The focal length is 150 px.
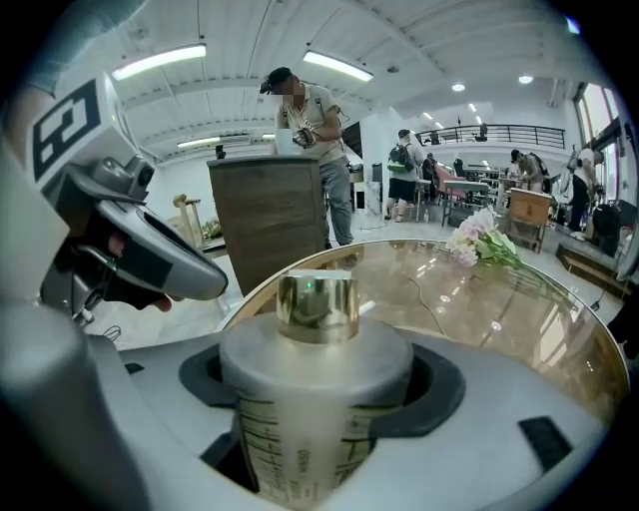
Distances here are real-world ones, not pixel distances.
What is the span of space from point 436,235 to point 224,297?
8.126ft

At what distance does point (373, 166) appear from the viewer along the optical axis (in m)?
3.43

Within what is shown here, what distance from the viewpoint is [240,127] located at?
9.675 ft

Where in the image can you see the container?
[311,420]

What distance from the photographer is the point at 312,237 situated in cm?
73.9

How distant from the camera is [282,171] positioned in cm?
57.7

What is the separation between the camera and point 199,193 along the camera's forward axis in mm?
3884

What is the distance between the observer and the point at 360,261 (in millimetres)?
372

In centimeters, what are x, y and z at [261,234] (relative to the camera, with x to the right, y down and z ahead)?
(-24.1, -7.5, 61.6)

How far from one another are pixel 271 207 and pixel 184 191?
5.32 metres

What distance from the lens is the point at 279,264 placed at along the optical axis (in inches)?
27.43

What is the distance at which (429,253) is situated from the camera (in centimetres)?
33.9

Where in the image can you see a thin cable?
(427, 301)

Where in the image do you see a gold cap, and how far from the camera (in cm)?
(318,308), 5.9 cm

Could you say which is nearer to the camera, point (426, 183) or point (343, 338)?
point (343, 338)

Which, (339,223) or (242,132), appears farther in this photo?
(242,132)

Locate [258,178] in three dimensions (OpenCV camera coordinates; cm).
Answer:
(-23.6, -29.1, 54.1)

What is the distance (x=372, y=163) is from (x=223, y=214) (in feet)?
13.22

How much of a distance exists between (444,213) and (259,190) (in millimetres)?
2799

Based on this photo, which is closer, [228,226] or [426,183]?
[228,226]
